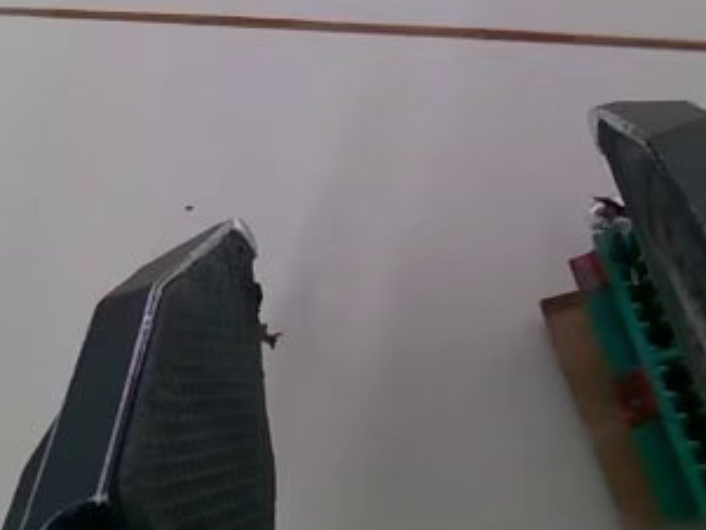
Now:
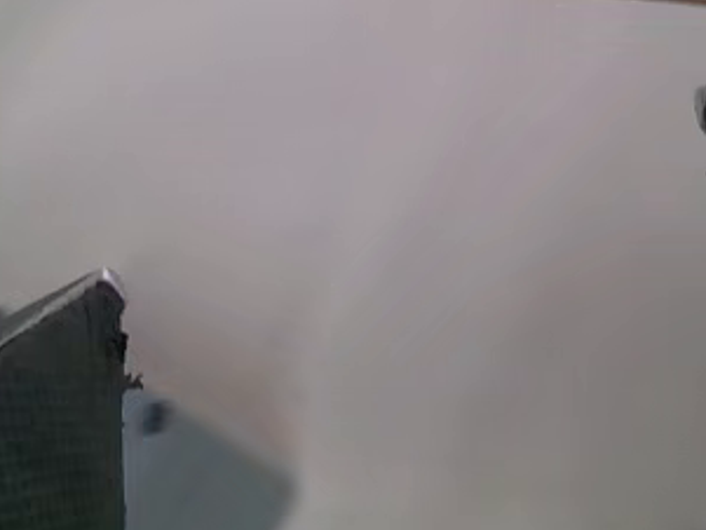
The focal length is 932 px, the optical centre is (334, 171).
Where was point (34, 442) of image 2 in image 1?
on the gripper
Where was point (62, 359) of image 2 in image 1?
on the gripper
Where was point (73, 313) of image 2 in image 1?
on the gripper
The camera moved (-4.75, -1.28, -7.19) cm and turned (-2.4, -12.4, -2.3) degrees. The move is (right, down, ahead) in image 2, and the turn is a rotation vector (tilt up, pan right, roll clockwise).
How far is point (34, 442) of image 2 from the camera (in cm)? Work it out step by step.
Same point in image 1: it moves with the camera, so can't triangulate
Depth ~ 8.0 cm
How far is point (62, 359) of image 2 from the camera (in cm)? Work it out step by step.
Same point in image 1: it moves with the camera, so can't triangulate
Depth ~ 9.0 cm
